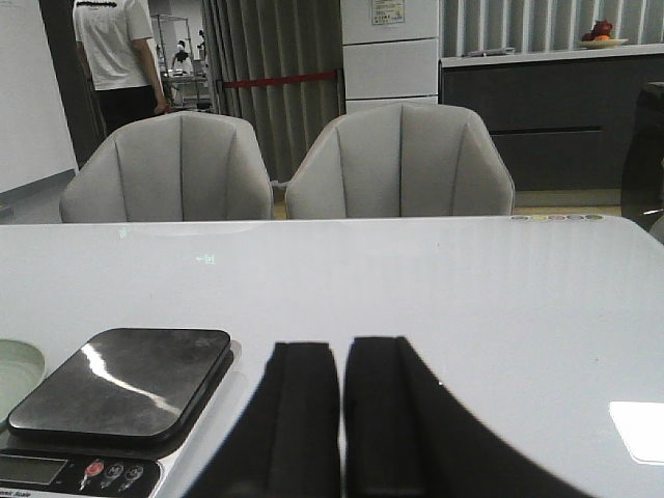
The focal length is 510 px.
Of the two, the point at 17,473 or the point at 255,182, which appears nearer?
the point at 17,473

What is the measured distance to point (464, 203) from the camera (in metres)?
1.075

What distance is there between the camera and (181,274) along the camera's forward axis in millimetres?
716

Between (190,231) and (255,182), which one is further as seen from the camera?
(255,182)

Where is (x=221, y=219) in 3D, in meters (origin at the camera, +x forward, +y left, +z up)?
(1.216, 0.256, 0.042)

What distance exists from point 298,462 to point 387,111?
1163mm

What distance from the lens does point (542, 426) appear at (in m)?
0.385

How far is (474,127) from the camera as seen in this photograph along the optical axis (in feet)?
3.570

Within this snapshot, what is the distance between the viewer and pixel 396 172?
1175mm

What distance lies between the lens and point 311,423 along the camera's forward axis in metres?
0.089

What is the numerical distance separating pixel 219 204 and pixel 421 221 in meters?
0.549

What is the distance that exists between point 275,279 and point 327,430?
23.19 inches

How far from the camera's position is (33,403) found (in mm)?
394

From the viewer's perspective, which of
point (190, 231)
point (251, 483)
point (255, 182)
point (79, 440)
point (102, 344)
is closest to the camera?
point (251, 483)

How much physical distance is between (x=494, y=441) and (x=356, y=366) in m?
0.039

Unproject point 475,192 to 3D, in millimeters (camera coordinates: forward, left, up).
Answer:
(1049, -301, 91)

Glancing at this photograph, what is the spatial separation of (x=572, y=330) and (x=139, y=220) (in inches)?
40.30

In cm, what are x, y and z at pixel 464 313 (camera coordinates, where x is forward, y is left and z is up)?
(55.4, -14.6, -8.3)

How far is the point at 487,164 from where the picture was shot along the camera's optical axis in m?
1.027

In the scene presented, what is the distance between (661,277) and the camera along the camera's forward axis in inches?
23.76

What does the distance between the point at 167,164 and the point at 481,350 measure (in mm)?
981

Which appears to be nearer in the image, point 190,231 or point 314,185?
point 190,231

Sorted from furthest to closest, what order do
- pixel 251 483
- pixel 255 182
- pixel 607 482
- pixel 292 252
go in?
1. pixel 255 182
2. pixel 292 252
3. pixel 607 482
4. pixel 251 483
